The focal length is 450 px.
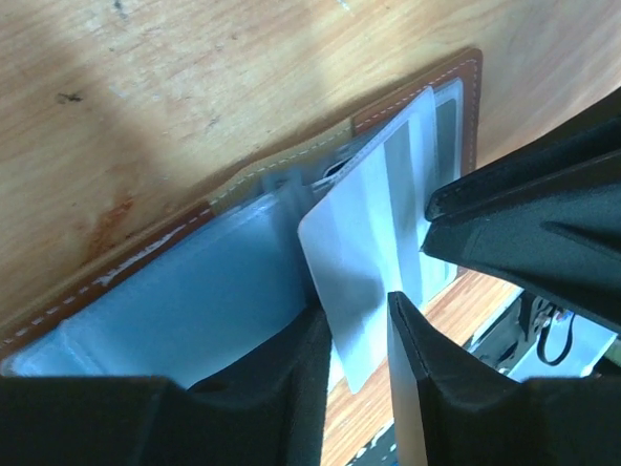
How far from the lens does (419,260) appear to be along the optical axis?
0.174 metres

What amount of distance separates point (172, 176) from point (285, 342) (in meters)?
0.044

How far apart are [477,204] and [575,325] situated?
409 mm

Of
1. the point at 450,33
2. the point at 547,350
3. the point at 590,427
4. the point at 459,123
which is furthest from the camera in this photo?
the point at 547,350

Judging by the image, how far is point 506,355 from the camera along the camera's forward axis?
32.4cm

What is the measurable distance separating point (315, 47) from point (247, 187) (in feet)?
0.123

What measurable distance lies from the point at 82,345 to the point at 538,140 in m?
0.135

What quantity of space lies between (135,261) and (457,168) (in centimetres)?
11.6

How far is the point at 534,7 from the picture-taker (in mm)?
150

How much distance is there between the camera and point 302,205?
12.8 centimetres

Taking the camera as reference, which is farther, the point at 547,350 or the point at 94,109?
the point at 547,350

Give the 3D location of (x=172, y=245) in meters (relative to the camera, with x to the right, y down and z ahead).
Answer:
(-0.032, 0.003, 0.112)

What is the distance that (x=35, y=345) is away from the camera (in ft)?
0.332

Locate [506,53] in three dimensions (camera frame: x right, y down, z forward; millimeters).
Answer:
(69, -63, 153)

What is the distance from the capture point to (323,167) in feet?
0.420

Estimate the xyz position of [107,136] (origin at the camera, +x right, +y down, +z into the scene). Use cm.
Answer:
(-3.8, -1.8, 9.1)

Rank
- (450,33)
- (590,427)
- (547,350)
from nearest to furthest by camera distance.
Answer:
(590,427) < (450,33) < (547,350)

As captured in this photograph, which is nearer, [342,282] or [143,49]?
[143,49]

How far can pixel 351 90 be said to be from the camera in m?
0.121

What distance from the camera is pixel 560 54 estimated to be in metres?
0.175

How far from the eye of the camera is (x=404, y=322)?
10.7cm

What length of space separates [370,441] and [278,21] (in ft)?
0.756
